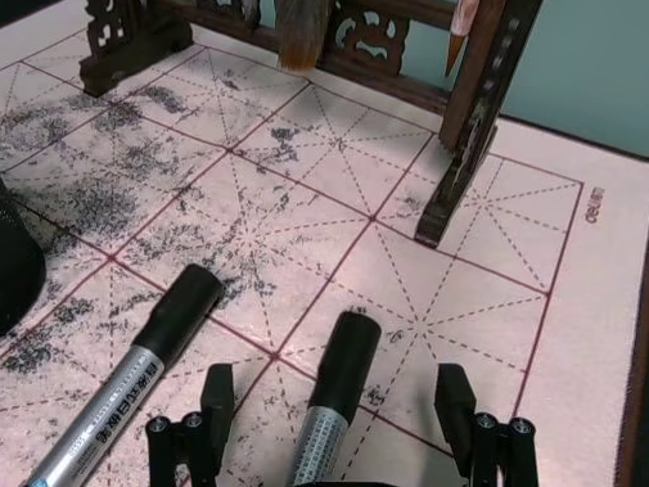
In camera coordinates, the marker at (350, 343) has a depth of 8.5 in.
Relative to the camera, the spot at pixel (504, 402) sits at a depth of 8.8 in.
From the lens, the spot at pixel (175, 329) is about 8.7 in away.
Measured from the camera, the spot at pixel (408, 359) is 9.3 in away.
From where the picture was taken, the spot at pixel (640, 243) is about 11.4 in away.
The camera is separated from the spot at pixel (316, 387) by 8.2 in.
